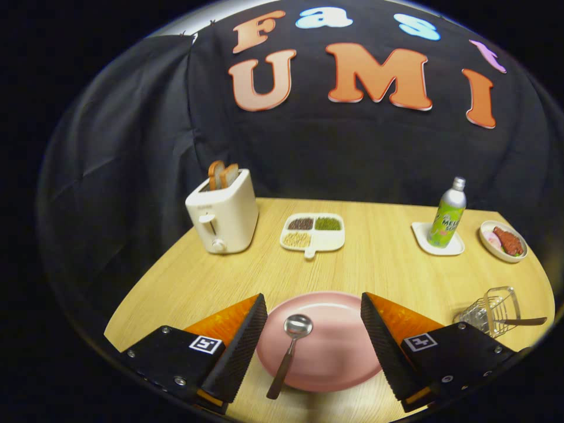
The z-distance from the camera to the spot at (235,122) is 74.0 cm.
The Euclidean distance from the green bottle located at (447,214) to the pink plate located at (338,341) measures 37.1 cm.
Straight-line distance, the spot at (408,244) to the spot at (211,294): 48.1 cm.
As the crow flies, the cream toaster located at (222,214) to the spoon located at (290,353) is 32.7 cm.
